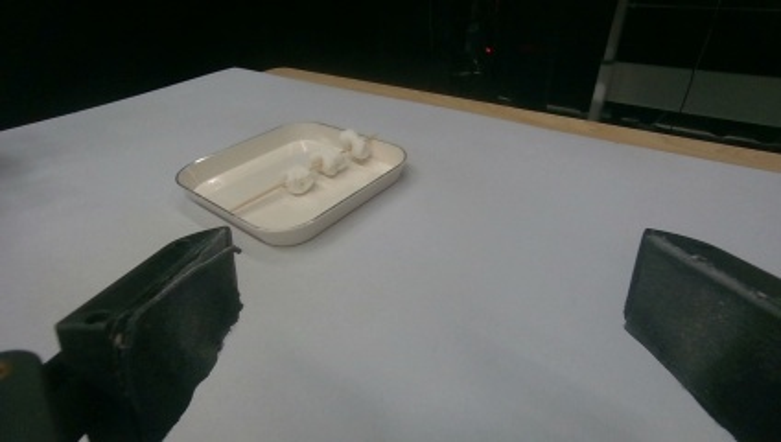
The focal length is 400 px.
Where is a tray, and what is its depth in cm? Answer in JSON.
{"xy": [304, 236], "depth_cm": 26.5}
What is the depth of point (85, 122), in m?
0.486
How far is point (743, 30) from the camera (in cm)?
121.6
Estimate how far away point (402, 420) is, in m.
0.169
